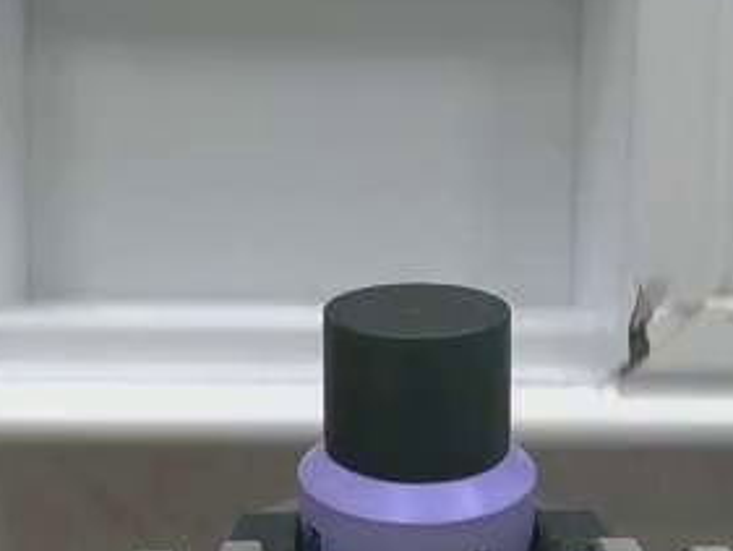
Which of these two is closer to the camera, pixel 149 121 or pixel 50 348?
pixel 50 348

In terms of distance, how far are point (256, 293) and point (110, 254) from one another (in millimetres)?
73

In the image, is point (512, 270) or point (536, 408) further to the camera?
point (512, 270)

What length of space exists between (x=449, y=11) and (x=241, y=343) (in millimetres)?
198

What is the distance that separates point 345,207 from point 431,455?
1.100 feet

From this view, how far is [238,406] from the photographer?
1.284ft

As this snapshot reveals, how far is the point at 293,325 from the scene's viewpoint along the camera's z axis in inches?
16.50

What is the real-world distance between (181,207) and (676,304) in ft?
0.77

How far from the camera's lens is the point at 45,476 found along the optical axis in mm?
504

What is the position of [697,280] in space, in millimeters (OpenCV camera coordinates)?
(131, 2, 404)

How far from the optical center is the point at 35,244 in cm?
49.1

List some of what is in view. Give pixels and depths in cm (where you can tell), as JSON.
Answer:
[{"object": "cabinet", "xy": [280, 50], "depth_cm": 49.5}, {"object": "purple bottle", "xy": [418, 497]}]

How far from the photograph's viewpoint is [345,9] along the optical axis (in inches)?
19.52

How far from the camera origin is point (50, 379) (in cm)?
40.9

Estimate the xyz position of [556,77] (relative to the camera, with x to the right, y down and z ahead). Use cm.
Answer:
(9.3, -9.7, 50.3)

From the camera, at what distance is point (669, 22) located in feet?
1.30

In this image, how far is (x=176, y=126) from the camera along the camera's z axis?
1.621 feet

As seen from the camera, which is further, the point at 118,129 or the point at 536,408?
the point at 118,129
